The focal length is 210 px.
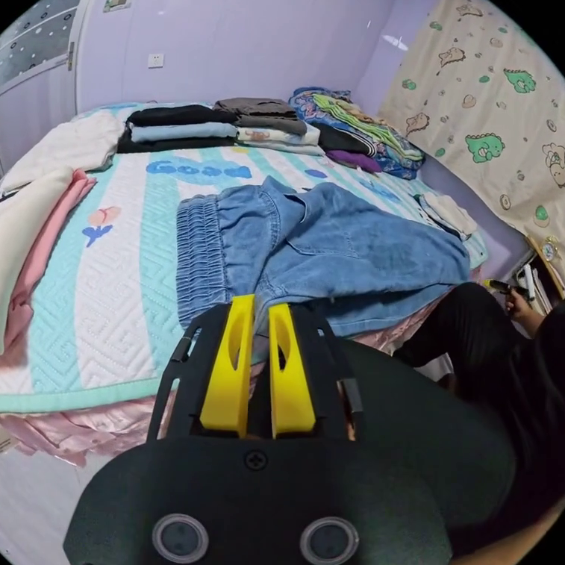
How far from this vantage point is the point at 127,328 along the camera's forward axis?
0.619 feet

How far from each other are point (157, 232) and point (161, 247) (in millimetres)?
38

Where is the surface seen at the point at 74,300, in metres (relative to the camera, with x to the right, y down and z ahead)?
(-0.252, 0.017, 0.173)

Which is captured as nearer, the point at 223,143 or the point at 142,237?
the point at 142,237

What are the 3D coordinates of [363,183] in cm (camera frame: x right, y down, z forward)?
(36.1, -43.2, 83.5)

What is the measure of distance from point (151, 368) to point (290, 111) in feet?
3.12

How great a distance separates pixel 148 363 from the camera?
0.19 m

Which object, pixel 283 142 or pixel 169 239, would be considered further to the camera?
pixel 283 142

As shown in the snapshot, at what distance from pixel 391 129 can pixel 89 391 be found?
2000mm

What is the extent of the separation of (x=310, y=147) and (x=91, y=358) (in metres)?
1.01

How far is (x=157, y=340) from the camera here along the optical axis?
20.0cm

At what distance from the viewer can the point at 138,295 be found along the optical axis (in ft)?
0.70

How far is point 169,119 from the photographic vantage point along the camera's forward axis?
1.627ft

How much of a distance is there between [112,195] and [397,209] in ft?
3.14

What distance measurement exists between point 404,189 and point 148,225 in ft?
4.54

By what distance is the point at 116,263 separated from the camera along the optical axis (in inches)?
8.79

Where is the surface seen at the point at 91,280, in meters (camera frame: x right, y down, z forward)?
(-0.241, -0.008, 0.196)

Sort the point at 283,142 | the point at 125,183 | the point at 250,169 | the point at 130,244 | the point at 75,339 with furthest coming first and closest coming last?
the point at 283,142
the point at 250,169
the point at 125,183
the point at 130,244
the point at 75,339

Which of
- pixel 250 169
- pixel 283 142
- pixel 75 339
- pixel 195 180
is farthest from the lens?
pixel 283 142

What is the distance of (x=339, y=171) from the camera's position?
0.83m

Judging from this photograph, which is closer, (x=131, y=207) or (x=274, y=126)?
(x=131, y=207)

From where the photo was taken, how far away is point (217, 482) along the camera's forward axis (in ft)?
0.12

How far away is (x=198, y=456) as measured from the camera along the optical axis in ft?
0.14
